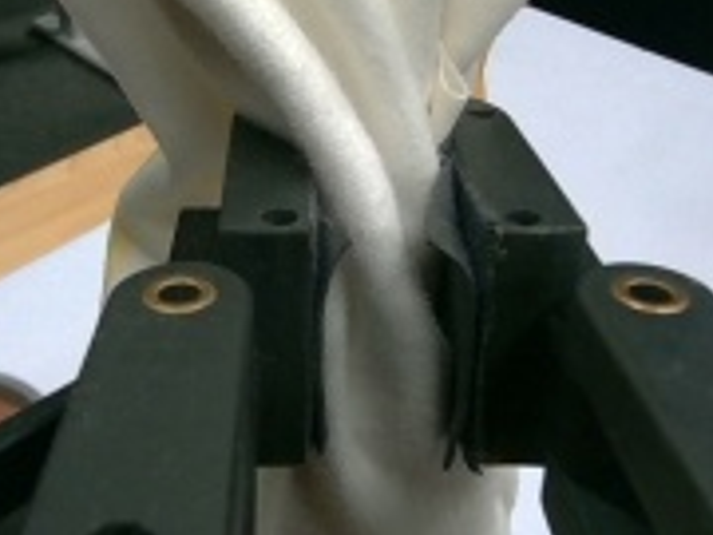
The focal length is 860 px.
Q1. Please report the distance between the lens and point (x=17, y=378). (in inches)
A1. about 17.2 inches

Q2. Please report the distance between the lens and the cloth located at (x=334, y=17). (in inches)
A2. about 3.5 inches

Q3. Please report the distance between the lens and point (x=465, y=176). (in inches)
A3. about 3.8 inches

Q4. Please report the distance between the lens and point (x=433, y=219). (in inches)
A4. about 3.9 inches

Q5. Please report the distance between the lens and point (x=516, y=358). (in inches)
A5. about 3.6 inches

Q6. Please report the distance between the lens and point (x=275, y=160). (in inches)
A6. about 3.7 inches

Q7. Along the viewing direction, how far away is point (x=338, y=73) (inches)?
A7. about 3.7 inches

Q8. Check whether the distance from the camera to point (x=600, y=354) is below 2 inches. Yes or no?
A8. no

